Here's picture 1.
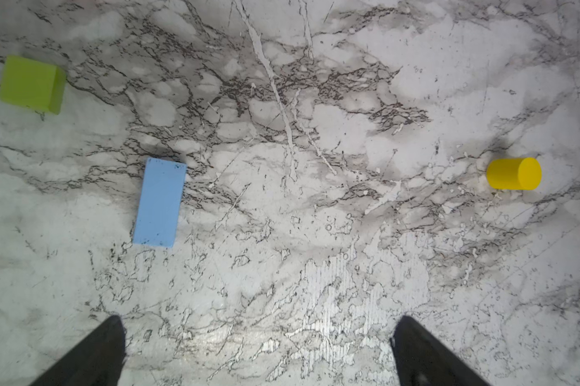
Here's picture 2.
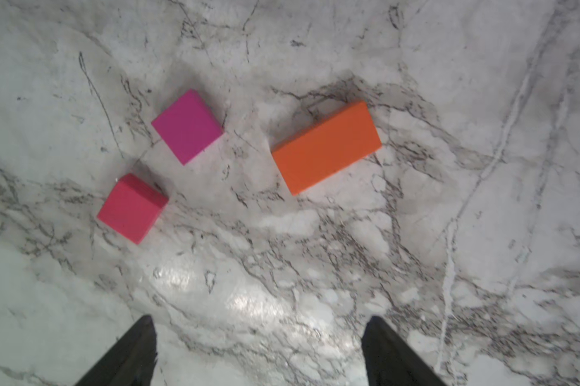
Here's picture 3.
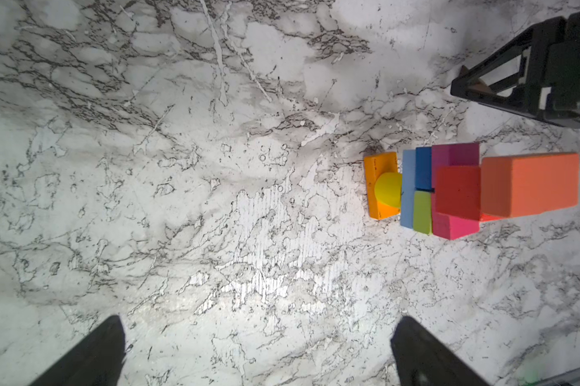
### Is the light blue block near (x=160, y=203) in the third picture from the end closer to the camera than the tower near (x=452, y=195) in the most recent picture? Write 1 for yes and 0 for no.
0

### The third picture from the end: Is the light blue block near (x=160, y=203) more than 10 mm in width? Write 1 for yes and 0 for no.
1

